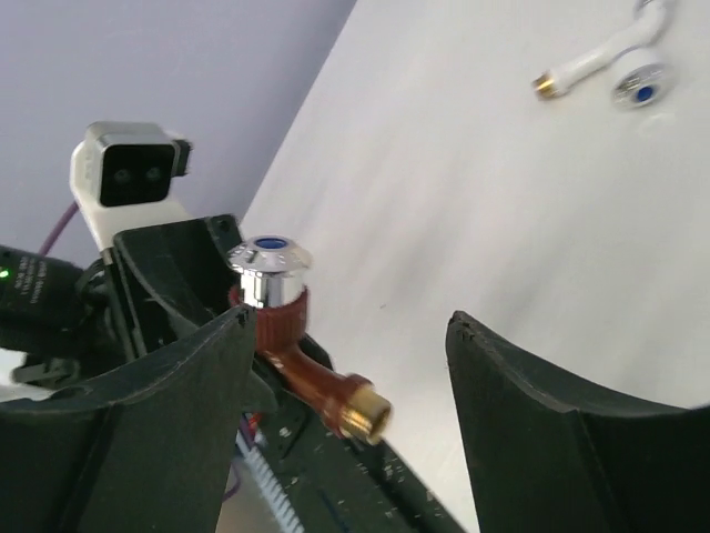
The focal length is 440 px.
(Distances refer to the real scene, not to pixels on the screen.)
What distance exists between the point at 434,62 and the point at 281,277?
0.426 metres

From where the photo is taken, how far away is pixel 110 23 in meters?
0.556

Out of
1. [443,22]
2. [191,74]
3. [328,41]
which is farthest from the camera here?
[328,41]

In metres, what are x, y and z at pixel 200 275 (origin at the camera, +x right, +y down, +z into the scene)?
(-0.088, 0.006, 0.243)

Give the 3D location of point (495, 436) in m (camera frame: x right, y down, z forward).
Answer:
(0.032, 0.039, 0.100)

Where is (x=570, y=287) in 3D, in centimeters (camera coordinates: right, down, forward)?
(16.9, 1.7, 34.1)

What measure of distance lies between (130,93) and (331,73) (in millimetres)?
287

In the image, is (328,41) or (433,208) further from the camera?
(328,41)

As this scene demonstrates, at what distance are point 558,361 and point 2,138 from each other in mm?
681

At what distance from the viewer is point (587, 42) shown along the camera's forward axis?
387 millimetres

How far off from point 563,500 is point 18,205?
2.363 ft

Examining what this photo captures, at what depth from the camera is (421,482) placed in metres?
0.384

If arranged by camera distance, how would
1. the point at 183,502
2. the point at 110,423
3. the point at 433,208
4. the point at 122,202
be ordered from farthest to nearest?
the point at 433,208, the point at 122,202, the point at 183,502, the point at 110,423

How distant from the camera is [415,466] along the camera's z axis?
0.387 m

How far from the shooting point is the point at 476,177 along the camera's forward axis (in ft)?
1.405

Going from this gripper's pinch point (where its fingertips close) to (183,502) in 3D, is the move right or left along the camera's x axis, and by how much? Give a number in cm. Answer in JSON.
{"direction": "left", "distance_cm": 3.4}

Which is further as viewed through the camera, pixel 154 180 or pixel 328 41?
pixel 328 41

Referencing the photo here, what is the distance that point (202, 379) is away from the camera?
0.102 m

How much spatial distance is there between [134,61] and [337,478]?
589 mm

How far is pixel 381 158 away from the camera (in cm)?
52.9

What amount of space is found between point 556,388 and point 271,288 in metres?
0.131

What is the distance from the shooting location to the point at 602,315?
1.048 ft

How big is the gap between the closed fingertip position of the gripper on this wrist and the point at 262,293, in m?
0.055

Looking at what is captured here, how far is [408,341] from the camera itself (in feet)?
1.412

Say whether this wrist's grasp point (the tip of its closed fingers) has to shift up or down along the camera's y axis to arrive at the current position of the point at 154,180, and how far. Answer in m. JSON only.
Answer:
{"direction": "up", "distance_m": 0.068}

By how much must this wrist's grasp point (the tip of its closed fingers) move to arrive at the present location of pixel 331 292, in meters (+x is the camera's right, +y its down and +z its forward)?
(-0.028, 0.014, 0.375)

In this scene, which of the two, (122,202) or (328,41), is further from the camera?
(328,41)
